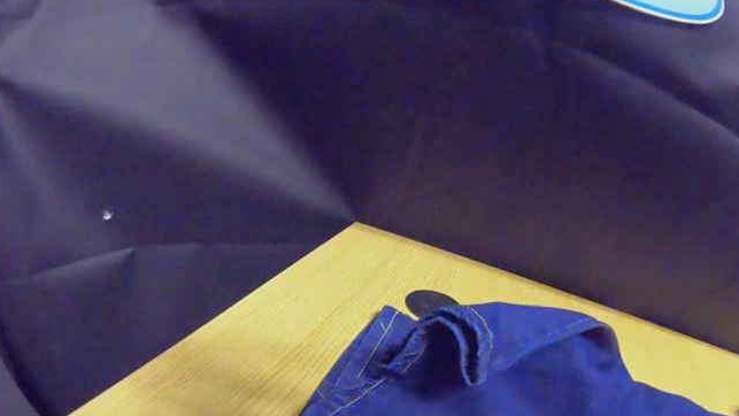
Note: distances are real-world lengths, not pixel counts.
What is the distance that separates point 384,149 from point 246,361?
0.25 metres

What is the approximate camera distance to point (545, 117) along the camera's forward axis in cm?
28.4

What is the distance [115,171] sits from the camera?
1.171 ft

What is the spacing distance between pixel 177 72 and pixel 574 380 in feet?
1.60

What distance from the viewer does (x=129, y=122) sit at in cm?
34.4

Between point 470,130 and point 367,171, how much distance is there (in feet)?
0.40

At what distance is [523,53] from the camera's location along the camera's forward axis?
10.21 inches

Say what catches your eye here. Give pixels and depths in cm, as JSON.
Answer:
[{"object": "jeans", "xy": [502, 398], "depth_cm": 19.8}]

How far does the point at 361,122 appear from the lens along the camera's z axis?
35.3 cm

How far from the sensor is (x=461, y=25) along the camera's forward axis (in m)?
0.26

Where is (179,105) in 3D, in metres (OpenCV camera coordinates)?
(-0.203, -0.137, 0.354)

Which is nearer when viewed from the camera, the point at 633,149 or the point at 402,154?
the point at 633,149

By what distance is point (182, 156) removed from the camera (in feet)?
1.23

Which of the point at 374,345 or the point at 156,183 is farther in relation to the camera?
the point at 156,183

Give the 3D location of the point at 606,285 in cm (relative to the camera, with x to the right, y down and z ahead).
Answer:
(27.3, 8.7, 35.0)

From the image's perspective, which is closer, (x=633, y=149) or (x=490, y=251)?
(x=633, y=149)

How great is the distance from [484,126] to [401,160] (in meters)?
0.09

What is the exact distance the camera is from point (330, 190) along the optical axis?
42.4cm
